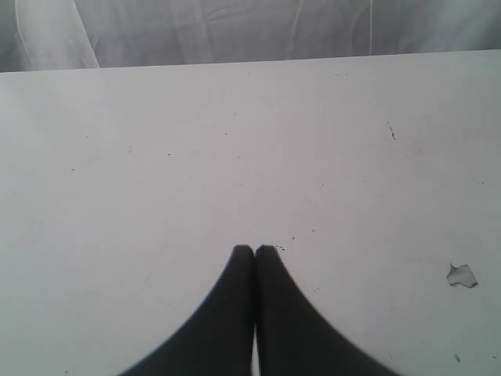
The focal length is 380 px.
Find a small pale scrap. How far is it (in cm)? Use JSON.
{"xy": [459, 276], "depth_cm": 29.7}
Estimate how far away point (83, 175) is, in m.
0.446
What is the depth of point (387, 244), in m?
0.328
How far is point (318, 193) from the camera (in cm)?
38.7
